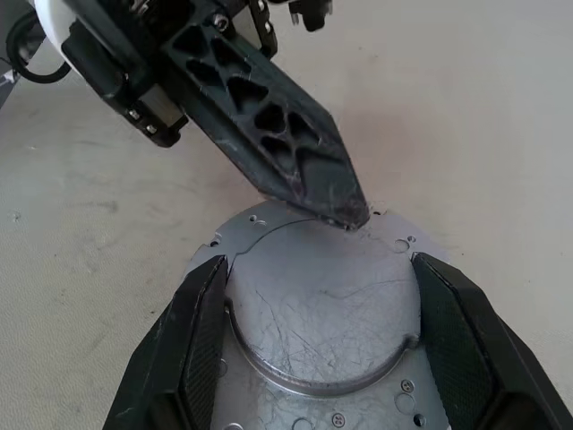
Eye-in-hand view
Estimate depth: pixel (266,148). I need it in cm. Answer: approximately 8.8 cm
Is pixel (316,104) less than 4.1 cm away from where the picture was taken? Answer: nope
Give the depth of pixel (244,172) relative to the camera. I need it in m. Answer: approximately 0.095 m
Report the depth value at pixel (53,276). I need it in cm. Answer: approximately 14.0 cm
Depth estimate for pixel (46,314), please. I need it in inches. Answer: approximately 5.1 in
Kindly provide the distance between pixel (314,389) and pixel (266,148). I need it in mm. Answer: approximately 60 mm
